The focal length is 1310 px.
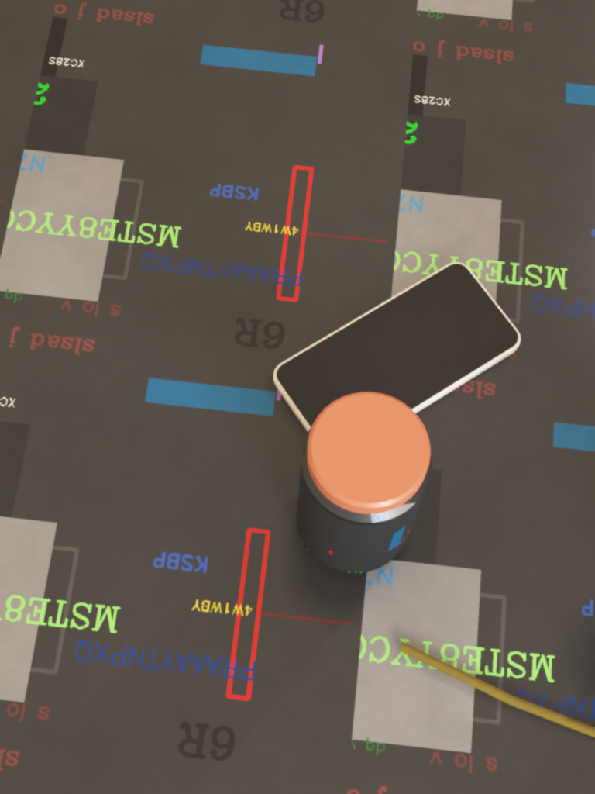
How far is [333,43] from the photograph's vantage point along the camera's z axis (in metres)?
0.982

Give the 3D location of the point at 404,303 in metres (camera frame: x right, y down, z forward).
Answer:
(0.073, -0.064, 0.892)

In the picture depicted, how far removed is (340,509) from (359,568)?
0.343 ft

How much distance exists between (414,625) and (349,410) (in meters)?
0.171

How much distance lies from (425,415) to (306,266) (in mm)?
136

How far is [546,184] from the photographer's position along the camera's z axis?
94.0 cm

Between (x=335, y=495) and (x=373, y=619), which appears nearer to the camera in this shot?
(x=335, y=495)

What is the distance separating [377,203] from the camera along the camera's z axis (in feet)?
3.053

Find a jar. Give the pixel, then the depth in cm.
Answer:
(362, 481), 70.8 cm

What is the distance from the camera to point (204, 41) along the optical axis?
0.979 m

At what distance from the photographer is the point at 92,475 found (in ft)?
2.784

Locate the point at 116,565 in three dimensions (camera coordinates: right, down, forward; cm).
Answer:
(-11.5, 10.7, 82.7)

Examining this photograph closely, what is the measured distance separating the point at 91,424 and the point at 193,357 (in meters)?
0.082

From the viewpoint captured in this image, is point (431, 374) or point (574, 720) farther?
point (431, 374)

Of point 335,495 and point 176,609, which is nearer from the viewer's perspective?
point 335,495

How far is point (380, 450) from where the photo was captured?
2.345 ft

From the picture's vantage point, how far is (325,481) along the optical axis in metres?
0.707

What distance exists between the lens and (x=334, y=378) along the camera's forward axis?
2.855 feet
